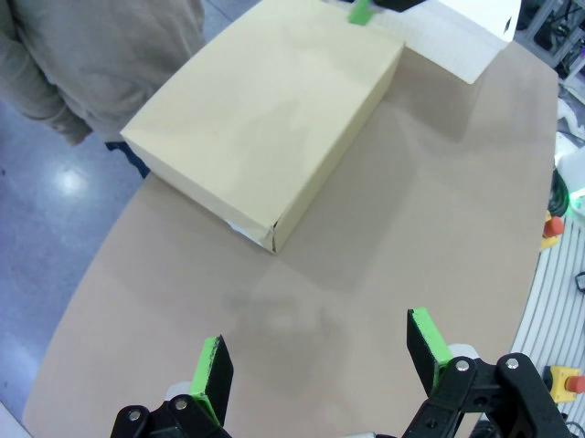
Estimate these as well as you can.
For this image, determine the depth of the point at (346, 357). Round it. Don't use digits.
Forty centimetres
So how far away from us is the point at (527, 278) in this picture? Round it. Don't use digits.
Forty-four centimetres
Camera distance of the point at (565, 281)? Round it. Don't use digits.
Fifty-eight centimetres
